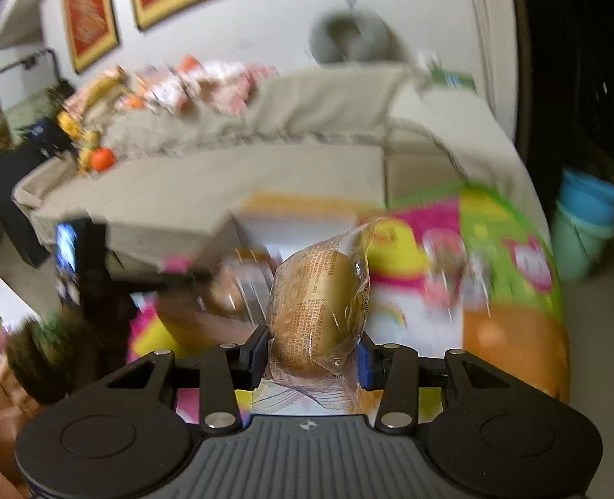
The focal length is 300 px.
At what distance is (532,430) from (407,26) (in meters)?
1.322

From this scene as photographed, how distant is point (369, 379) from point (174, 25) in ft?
6.031

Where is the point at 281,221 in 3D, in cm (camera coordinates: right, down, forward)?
(-3.7, -4.0, 42.7)

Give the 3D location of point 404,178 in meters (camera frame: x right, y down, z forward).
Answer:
(0.167, -0.123, 0.485)

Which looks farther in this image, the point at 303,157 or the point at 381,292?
the point at 303,157

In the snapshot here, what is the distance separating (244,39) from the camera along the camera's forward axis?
3.779 feet

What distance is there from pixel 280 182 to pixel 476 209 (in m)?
0.529

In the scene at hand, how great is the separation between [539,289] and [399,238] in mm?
230

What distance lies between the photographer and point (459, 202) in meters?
0.462

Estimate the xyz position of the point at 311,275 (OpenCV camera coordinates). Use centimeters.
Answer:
(0.2, 1.1, 13.2)

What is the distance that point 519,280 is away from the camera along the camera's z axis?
1.098 ft

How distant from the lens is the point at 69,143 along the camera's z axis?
1561mm

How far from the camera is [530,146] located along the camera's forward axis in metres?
0.619

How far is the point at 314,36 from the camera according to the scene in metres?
0.990

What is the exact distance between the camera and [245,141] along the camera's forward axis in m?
1.208

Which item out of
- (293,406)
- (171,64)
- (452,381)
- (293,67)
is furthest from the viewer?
(171,64)

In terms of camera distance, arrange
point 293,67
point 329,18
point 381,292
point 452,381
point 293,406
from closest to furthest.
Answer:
point 452,381 < point 293,406 < point 381,292 < point 329,18 < point 293,67

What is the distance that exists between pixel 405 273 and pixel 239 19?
1.410m

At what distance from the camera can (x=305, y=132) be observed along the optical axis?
111.0 cm

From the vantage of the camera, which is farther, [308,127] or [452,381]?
[308,127]

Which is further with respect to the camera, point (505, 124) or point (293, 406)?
point (505, 124)

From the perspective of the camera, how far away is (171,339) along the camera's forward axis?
0.348m

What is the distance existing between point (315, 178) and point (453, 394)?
775 mm
